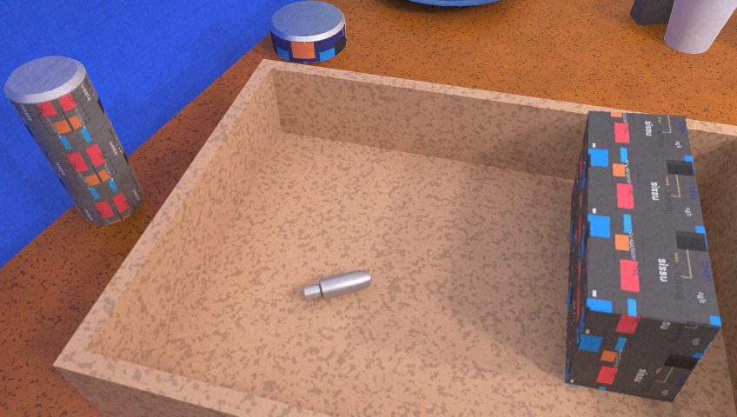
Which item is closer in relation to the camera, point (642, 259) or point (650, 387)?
point (642, 259)

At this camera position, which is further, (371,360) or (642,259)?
(371,360)

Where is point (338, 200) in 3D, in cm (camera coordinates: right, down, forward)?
(-2.6, -0.7, 47.2)

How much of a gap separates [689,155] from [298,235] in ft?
0.942

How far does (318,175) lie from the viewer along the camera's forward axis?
49.2 cm

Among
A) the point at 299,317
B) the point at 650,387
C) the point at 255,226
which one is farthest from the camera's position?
the point at 255,226

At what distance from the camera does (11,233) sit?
56.0cm

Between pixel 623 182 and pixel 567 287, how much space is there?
0.313ft

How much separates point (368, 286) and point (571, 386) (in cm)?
15.3

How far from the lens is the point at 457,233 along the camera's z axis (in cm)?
44.5

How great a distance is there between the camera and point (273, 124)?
0.508 meters

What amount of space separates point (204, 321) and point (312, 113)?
0.695ft

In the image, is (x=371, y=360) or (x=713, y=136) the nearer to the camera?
(x=371, y=360)

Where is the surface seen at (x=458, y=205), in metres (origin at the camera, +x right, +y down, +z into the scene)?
(0.076, -0.003, 0.465)

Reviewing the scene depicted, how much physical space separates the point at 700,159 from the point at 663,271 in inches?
7.00

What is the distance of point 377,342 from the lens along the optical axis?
382mm

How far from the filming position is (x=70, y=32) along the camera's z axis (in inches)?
21.47

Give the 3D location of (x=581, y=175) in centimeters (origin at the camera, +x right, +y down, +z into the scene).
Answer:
(15.6, -2.4, 40.2)

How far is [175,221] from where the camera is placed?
0.372m

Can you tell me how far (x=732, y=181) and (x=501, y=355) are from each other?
221 millimetres

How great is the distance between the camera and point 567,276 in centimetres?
41.6

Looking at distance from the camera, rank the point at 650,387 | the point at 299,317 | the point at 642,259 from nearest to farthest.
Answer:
the point at 642,259, the point at 650,387, the point at 299,317

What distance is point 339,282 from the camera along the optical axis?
39.8 cm
